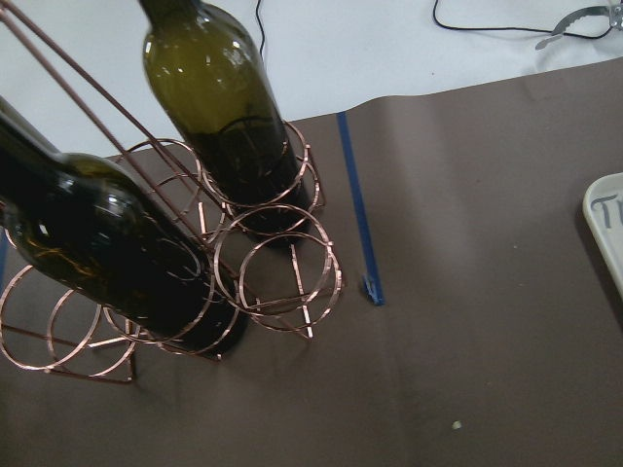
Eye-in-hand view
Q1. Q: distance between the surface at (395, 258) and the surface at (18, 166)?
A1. About 31.6 centimetres.

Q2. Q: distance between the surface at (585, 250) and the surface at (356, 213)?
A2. About 21.0 centimetres.

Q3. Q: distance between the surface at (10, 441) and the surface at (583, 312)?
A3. About 53.3 centimetres.

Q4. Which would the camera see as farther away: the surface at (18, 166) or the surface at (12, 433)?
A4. The surface at (12, 433).

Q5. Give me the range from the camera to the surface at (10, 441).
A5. About 42.3 centimetres.

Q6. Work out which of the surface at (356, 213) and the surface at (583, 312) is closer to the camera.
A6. The surface at (583, 312).

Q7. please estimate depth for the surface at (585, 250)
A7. About 40.5 centimetres.

